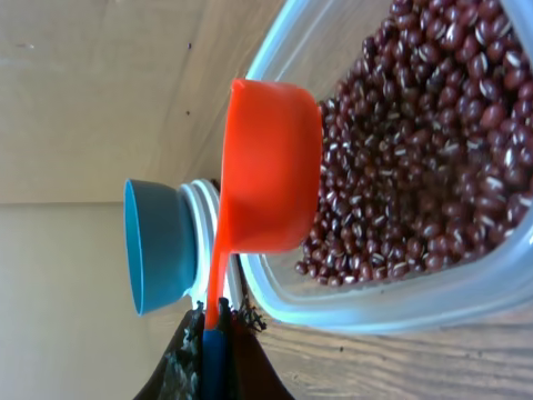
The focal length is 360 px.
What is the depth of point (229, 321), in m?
0.083
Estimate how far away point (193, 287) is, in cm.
42.1
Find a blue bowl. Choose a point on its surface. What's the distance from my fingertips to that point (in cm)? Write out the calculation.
Where the fingertips would meet: pixel (224, 330), depth ≈ 9.5 cm
Blue bowl: pixel (159, 233), depth ≈ 37.9 cm
Ahead = object depth − fingertip depth = 37.9 − 9.5 = 28.4 cm
Right of the fingertips ≈ -6.9 cm
Down from the fingertips ≈ 0.3 cm
Distance = √(ahead² + right² + down²) = √(28.4² + (-6.9)² + 0.3²) = 29.2 cm
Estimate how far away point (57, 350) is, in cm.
105.0
